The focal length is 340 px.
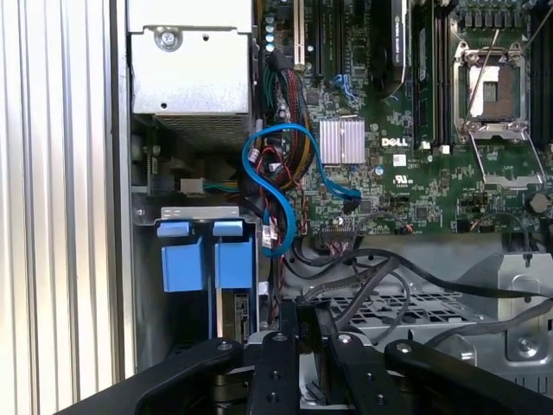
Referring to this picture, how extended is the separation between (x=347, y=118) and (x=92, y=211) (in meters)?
0.268

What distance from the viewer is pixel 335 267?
1.121 feet

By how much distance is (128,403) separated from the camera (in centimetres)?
7.8

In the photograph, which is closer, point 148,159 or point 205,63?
point 205,63

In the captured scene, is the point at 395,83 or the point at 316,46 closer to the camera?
the point at 395,83

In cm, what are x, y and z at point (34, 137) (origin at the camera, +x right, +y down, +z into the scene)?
(-23.4, -7.3, 32.9)

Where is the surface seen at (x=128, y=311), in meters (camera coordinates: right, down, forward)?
(-0.079, 0.053, 0.181)

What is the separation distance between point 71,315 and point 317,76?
0.334m

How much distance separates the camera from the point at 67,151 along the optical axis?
0.332 m

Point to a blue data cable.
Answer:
(276, 194)

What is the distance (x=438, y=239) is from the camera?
360 mm

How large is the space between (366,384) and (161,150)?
0.183 m

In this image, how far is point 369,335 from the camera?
263 mm

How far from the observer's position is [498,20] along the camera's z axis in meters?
0.341

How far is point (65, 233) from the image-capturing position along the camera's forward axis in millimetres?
332

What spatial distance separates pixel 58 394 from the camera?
33.2 centimetres

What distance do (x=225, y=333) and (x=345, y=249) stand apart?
0.557 feet

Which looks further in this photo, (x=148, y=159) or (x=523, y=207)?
(x=523, y=207)
